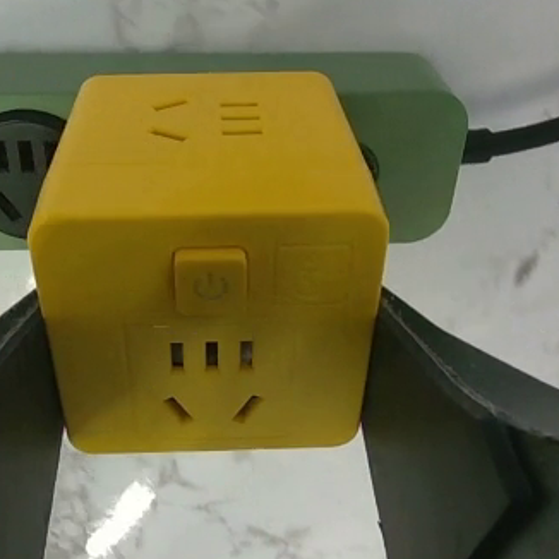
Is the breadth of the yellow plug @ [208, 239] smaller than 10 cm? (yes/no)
Yes
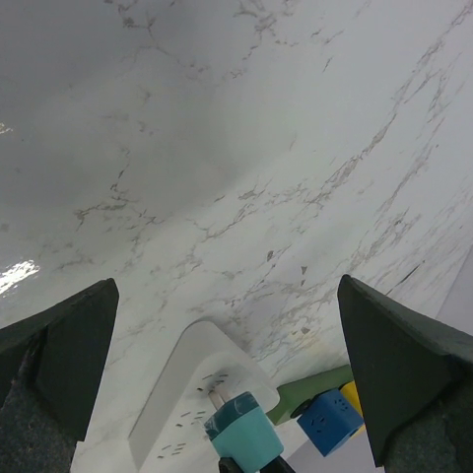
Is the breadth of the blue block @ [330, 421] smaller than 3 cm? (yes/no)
No
